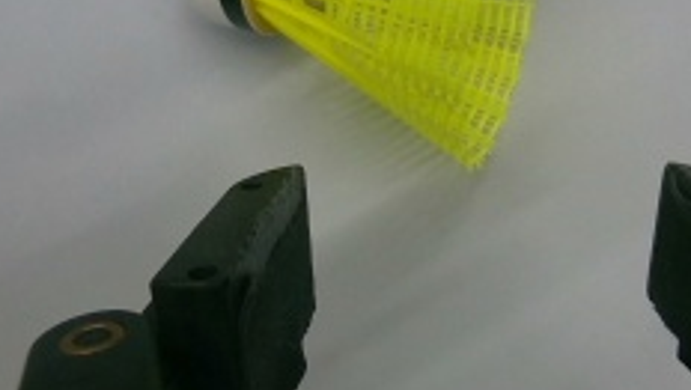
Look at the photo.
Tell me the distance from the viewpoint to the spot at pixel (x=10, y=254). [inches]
6.4 in

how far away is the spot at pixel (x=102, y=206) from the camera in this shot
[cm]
16.3 cm

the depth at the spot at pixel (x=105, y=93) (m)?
0.169 m

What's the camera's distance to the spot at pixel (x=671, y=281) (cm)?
9.4 cm

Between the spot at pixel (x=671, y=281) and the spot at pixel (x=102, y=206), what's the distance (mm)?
128 mm

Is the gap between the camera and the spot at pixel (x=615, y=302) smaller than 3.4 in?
no

